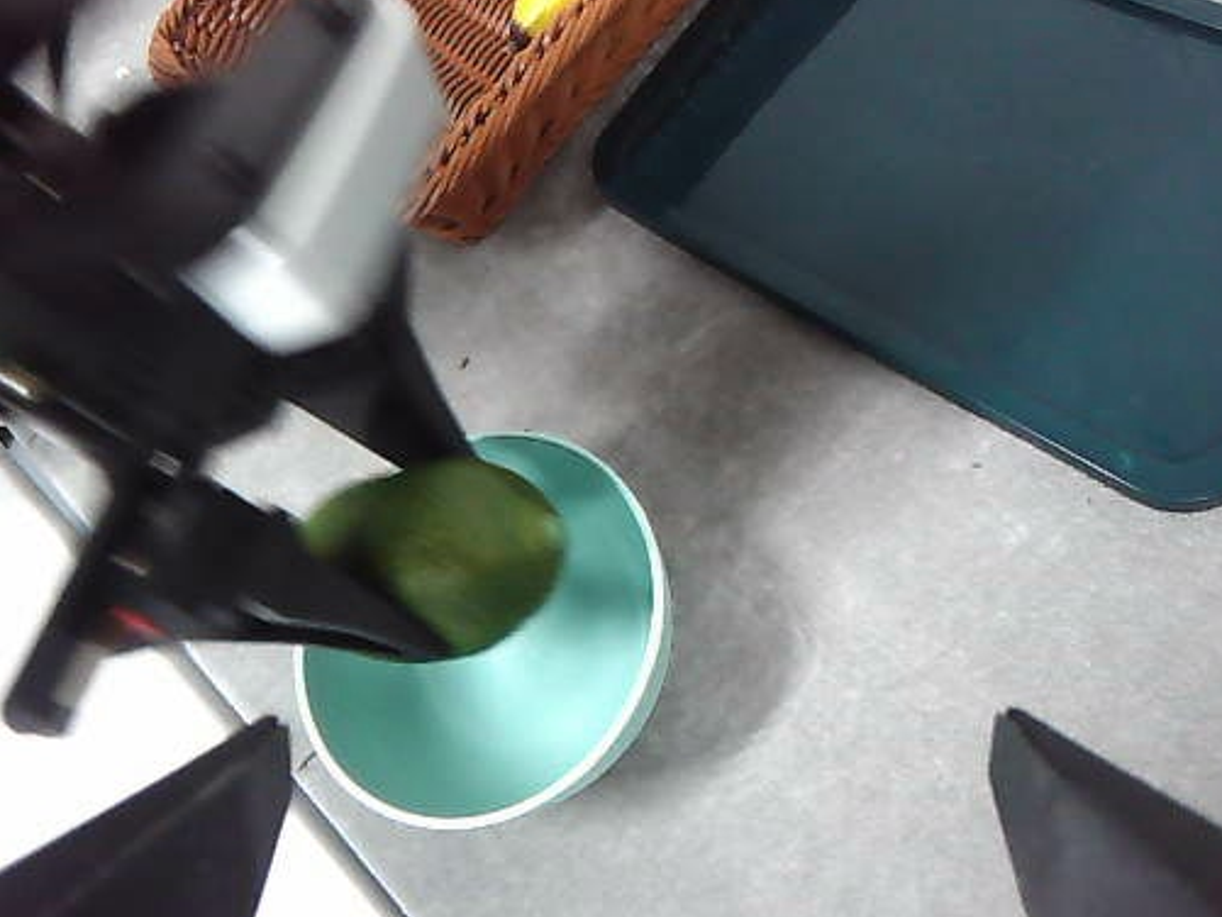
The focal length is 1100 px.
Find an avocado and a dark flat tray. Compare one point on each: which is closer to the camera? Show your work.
Avocado: at (440, 547), depth ≈ 26.9 cm
Dark flat tray: at (1013, 196), depth ≈ 37.5 cm
Compare the depths: 26.9 < 37.5
Closer to the camera: avocado
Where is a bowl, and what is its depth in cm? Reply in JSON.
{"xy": [552, 720], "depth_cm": 35.6}
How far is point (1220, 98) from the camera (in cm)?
36.3
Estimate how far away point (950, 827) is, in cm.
31.1
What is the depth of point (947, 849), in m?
0.310
